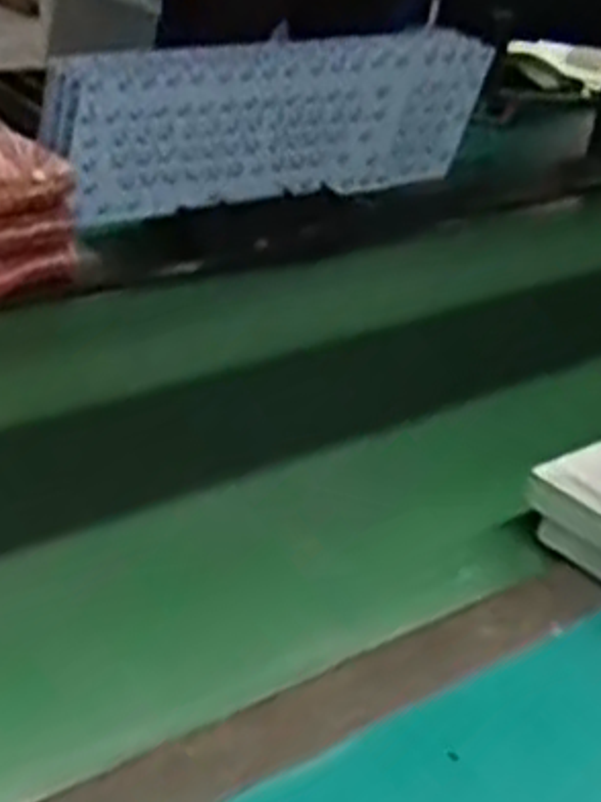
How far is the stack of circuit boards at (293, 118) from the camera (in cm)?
92.1
